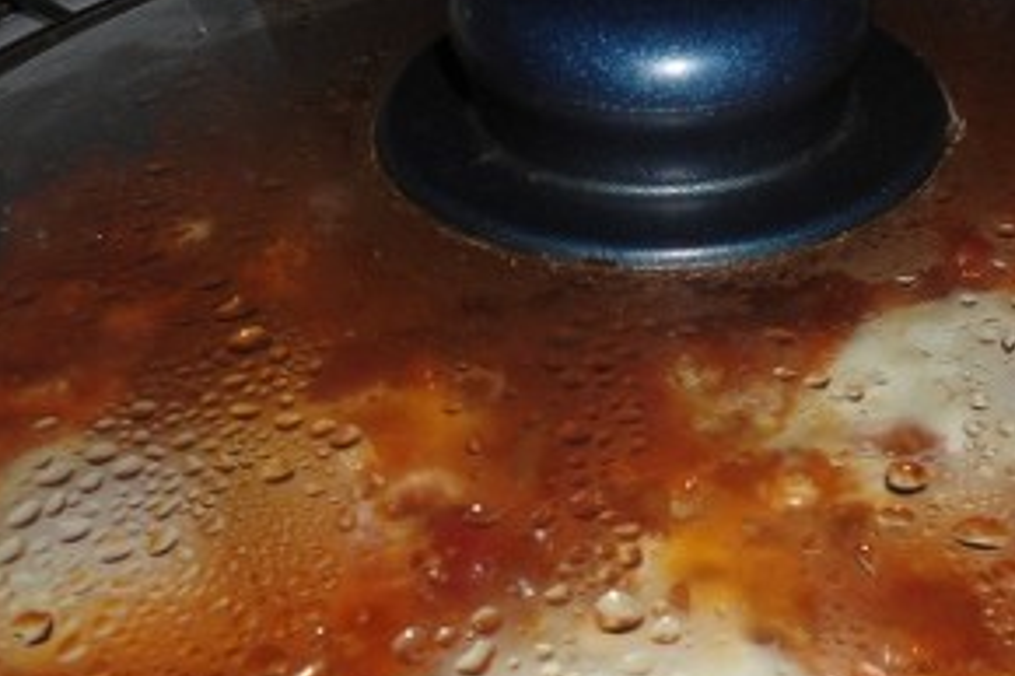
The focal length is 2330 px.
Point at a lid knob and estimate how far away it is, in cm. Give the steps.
Position in the image: (659, 85)
Edges: (393, 92), (932, 78)
Apparent span = √((932 − 393)² + (92 − 78)²) = 539 px
Real span ≈ 7.7 cm
Distance = focal length × real span / apparent span = 2330 × 7.7 / 539 = 33.3 cm
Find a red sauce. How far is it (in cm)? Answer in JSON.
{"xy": [558, 443], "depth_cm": 31.4}
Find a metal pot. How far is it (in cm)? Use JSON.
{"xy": [701, 295], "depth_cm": 33.0}
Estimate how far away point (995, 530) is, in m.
0.304
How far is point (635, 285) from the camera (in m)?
0.332
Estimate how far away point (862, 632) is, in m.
0.296
